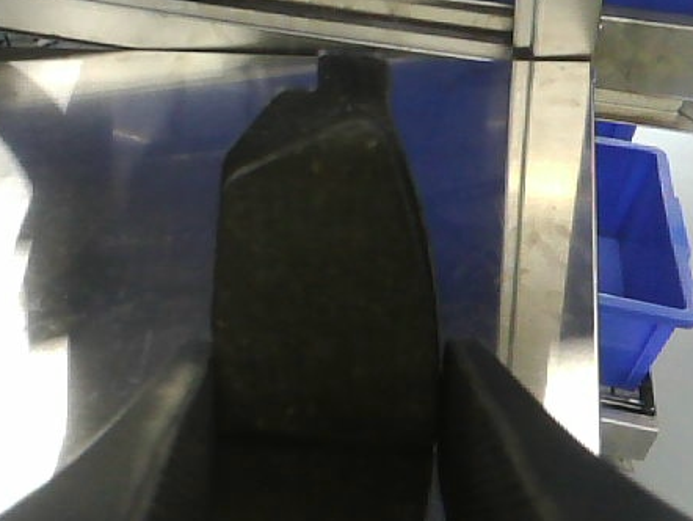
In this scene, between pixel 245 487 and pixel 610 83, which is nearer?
pixel 245 487

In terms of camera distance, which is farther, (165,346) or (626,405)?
(626,405)

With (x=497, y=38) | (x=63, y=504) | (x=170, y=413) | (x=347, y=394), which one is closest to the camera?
(x=63, y=504)

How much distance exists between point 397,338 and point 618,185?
1.316 metres

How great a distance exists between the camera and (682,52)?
0.642m

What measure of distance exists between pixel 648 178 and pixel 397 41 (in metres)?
0.800

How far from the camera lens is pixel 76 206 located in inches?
20.59

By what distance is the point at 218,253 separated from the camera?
0.115 meters

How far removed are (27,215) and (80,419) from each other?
0.186 meters

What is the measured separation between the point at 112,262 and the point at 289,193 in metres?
0.390

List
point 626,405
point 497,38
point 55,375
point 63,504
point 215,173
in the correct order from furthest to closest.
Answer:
1. point 626,405
2. point 497,38
3. point 215,173
4. point 55,375
5. point 63,504

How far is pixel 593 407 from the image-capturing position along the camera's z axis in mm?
378

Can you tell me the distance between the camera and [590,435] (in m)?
0.373

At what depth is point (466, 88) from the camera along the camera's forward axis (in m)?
0.591

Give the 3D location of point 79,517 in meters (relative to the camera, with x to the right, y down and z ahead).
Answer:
(-0.025, 0.024, 0.074)

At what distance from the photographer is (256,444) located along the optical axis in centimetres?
11.9

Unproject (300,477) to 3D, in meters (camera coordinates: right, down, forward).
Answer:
(-0.007, 0.033, 0.121)

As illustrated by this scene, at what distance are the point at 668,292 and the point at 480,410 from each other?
1.074 metres

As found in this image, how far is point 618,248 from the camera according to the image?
1.310 m

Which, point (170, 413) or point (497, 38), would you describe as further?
point (497, 38)

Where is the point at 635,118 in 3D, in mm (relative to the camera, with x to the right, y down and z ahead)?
(268, -132, 718)

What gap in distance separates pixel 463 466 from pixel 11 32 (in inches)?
28.59

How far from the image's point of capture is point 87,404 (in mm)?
402
